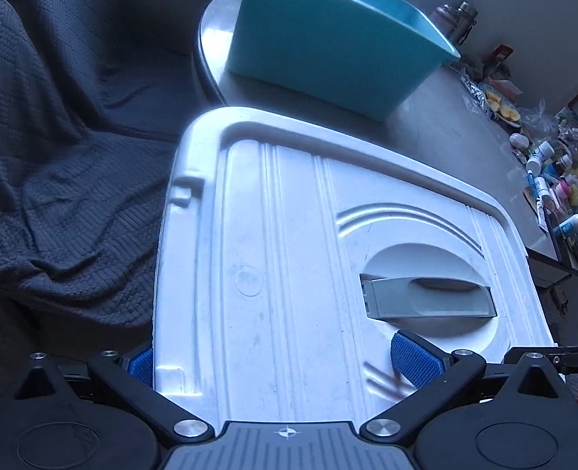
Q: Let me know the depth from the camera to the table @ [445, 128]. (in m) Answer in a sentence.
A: The table @ [445, 128] is at a depth of 0.587 m.
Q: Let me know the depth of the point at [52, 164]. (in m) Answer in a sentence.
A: The point at [52, 164] is at a depth of 0.540 m.
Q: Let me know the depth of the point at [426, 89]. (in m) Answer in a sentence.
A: The point at [426, 89] is at a depth of 0.670 m.
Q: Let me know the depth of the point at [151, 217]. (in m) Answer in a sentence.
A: The point at [151, 217] is at a depth of 0.579 m.
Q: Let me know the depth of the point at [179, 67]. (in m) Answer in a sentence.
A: The point at [179, 67] is at a depth of 0.839 m.
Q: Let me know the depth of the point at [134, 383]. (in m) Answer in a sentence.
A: The point at [134, 383] is at a depth of 0.076 m.
